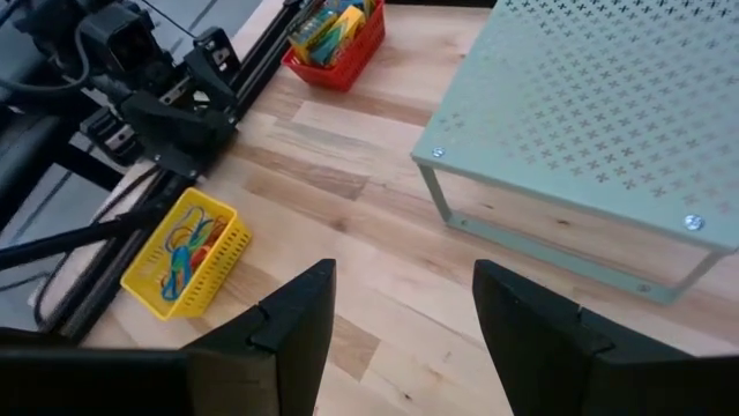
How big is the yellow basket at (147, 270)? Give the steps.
Physical span ≈ 15.3 cm
Opposite edges: (151, 311), (223, 204)
Span in the image = √((223 − 151)² + (311 − 204)²) = 129 px
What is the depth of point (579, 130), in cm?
27.3
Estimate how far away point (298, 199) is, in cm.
51.9
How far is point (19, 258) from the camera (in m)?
0.44
